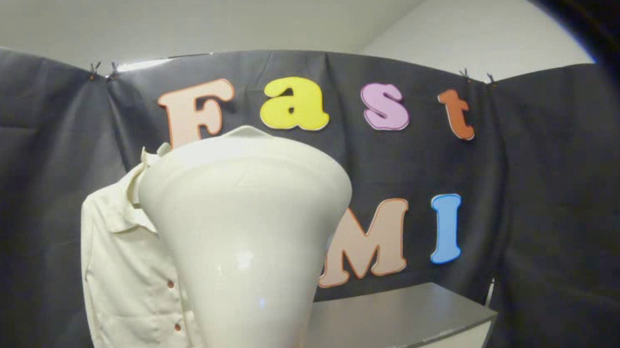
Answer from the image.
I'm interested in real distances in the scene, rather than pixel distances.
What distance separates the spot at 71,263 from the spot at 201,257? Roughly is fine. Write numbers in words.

seventy-three centimetres

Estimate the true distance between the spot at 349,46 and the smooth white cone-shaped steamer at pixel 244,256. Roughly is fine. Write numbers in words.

two hundred thirty centimetres

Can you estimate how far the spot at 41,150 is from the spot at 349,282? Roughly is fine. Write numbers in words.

one hundred eleven centimetres

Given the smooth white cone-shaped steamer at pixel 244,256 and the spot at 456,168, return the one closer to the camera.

the smooth white cone-shaped steamer at pixel 244,256

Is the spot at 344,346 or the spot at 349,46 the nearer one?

the spot at 344,346

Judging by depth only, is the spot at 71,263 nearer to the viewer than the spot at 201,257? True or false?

false

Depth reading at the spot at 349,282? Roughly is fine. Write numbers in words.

eighty-five centimetres

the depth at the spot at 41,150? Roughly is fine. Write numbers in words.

forty-six centimetres

